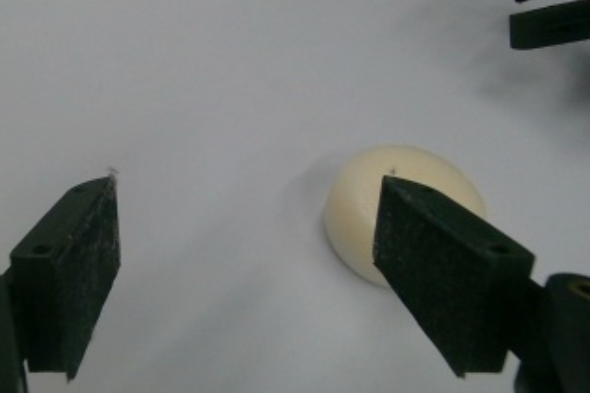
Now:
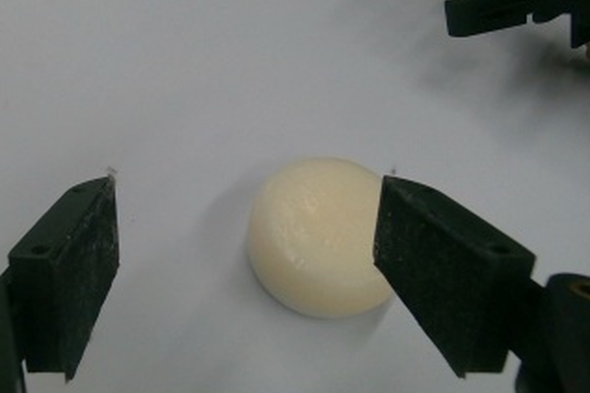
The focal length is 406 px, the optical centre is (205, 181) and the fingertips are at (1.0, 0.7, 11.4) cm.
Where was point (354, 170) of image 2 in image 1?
[428, 157]
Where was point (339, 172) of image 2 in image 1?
[415, 157]
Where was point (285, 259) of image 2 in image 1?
[362, 234]
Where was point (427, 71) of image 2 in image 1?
[488, 81]
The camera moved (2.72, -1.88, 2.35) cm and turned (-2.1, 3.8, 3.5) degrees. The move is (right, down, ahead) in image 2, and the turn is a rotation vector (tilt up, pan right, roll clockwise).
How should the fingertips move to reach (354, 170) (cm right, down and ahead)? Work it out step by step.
Match in image 1: (428, 157)
Lens distortion: small
With the camera's turn undone = (428, 157) rotated by (2.1, -3.8, -3.5) degrees = (393, 131)
Parallax in x = 393 - 354 = 39 px
Pixels from centre = 393 - 205 = 188 px
Depth = (focal length * move right - pixels from centre * move ahead) / parallax = (406 * 2.72 - 188 * 2.35) / 39 = (1104.32 - 441.8) / 39 = 662.52 / 39 = 17.0 cm
Right of the camera = (x - centre x) * depth / focal length = (354 - 205) * 17.0 / 406 = 6.2 cm
Down from the camera = (y - centre y) * depth / focal length = (170 - 181) * 17.0 / 406 = -0.5 cm
From the fingertips = (right, down, depth) - fingertips = (6.2, -0.5, 17.0) - (1.0, 0.7, 11.4) = (5.2, -1.2, 5.6) cm
Between the fingers? no
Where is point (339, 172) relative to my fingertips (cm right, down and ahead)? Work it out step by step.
Match in image 1: (415, 157)
Lens distortion: small
With the camera's turn undone = (415, 157) rotated by (2.1, -3.8, -3.5) degrees = (380, 131)
Parallax in x = 380 - 339 = 41 px
Pixels from centre = 380 - 205 = 175 px
Depth = (focal length * move right - pixels from centre * move ahead) / parallax = (406 * 2.72 - 175 * 2.35) / 41 = (1104.32 - 411.25) / 41 = 693.07 / 41 = 16.9 cm
Right of the camera = (x - centre x) * depth / focal length = (339 - 205) * 16.9 / 406 = 5.6 cm
Down from the camera = (y - centre y) * depth / focal length = (172 - 181) * 16.9 / 406 = -0.4 cm
From the fingertips = (right, down, depth) - fingertips = (5.6, -0.4, 16.9) - (1.0, 0.7, 11.4) = (4.6, -1.1, 5.5) cm
Between the fingers? no
